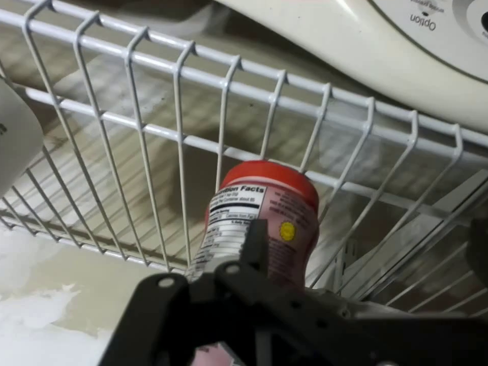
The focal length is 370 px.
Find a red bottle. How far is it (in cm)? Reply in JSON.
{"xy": [264, 203], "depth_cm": 20.2}
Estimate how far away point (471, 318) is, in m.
0.093
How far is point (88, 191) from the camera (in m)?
0.318
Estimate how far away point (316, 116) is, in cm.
19.3
